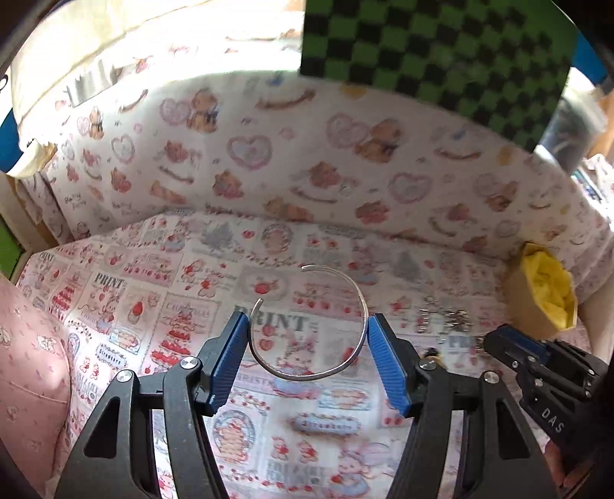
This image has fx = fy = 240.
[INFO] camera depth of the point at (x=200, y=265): 183 mm
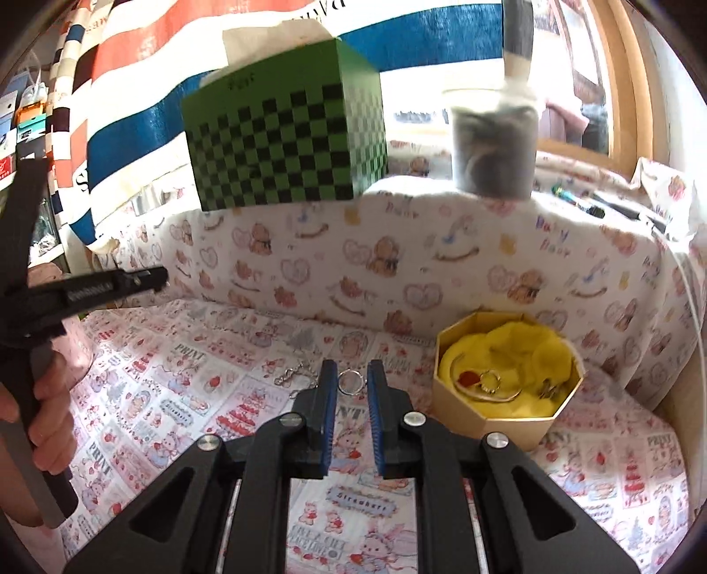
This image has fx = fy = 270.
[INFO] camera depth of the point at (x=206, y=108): 175 mm
